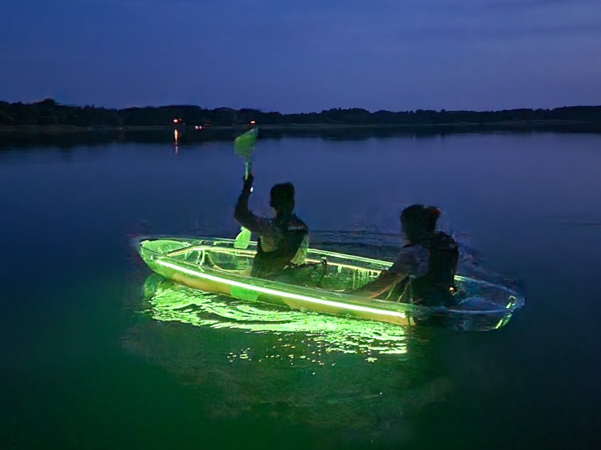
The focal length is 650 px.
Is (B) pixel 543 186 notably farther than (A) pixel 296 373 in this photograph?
Yes

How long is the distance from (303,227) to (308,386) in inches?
109

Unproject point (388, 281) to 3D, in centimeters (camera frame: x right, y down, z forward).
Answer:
(103, 66, 766)

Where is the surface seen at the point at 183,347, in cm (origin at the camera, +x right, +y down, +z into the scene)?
(-130, 137, 751)

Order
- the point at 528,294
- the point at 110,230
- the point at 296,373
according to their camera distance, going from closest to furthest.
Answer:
the point at 296,373
the point at 528,294
the point at 110,230

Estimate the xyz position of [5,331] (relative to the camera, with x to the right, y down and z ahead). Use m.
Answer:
(-3.64, 1.32, 8.39)

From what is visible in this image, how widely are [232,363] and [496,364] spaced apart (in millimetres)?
2800

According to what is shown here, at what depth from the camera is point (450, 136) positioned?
69.7m

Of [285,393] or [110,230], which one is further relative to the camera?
[110,230]

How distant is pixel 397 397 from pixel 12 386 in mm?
3796

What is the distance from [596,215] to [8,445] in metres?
15.3

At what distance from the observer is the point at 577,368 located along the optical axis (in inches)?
269

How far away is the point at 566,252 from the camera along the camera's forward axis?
12446mm

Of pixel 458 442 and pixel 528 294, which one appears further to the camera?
pixel 528 294

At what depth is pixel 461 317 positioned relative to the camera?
7489mm

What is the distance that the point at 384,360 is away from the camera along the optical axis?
277 inches

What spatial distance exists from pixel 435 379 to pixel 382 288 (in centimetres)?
140

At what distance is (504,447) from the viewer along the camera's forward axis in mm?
5368

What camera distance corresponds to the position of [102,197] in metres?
21.5

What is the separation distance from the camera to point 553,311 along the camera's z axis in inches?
348

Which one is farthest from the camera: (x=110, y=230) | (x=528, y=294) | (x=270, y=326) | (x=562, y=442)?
(x=110, y=230)

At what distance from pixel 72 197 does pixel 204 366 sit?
1597 centimetres

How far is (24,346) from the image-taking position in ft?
25.7
